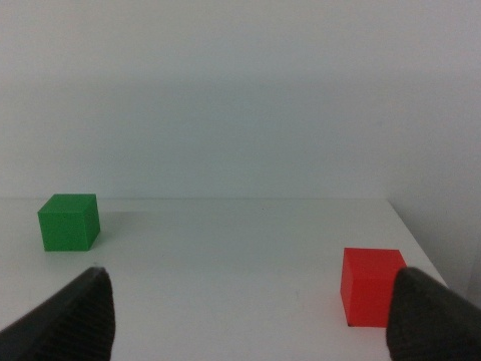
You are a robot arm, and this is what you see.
To line up with the red cube at 371,287, the gripper should sidestep right.
Increasing the gripper's distance from the green cube at 68,221 requires a lateral move to the right.
Toward the green cube at 68,221, the red cube at 371,287 must move in the image in this vertical direction: up.
